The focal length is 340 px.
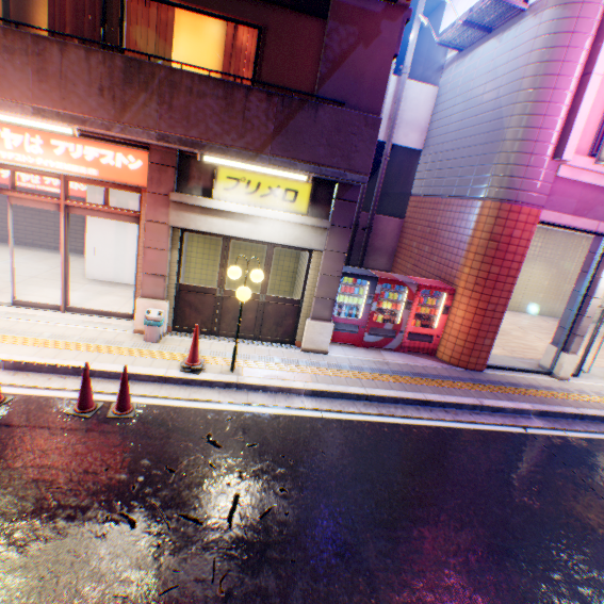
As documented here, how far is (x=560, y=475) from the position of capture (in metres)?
6.30

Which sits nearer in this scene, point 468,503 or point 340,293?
point 468,503

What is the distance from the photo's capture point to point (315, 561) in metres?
4.00

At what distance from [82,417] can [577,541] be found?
24.8 feet

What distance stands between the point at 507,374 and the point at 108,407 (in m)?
9.94

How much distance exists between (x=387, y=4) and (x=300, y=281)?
661 cm

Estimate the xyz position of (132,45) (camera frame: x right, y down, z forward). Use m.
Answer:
(-3.49, -5.30, 6.83)

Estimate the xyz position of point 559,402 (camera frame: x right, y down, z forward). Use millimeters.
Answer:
(6481, 2501, 8705)

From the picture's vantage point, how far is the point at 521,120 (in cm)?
795

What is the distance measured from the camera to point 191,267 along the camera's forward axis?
35.2 feet

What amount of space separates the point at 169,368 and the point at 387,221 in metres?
9.61

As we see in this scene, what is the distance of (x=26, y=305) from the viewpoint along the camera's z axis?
815 centimetres

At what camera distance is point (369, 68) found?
6177mm

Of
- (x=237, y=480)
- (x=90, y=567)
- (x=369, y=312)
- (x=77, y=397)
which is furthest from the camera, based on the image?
(x=369, y=312)

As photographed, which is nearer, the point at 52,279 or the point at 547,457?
the point at 547,457

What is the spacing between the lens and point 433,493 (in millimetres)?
5310

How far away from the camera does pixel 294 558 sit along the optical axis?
13.1 feet

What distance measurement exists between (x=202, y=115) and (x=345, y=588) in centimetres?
713

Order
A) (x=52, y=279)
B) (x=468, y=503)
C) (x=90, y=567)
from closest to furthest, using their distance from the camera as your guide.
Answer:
(x=90, y=567) < (x=468, y=503) < (x=52, y=279)

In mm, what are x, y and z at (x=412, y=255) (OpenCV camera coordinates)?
(3912, -1681, 12033)

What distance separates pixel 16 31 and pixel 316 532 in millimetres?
8611

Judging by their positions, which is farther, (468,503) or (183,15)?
(183,15)

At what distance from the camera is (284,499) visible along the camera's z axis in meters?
4.72
